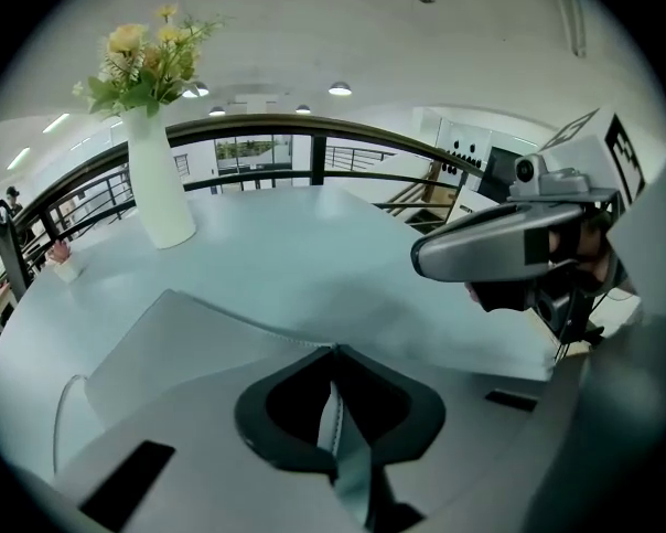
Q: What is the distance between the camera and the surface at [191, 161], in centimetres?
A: 394.7
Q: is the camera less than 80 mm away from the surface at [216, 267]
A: Nope.
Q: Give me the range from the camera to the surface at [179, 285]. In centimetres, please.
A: 17.0
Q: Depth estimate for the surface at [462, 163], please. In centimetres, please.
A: 99.7
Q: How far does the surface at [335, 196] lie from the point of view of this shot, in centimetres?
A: 51.5
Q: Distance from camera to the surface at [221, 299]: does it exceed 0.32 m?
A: Nope.
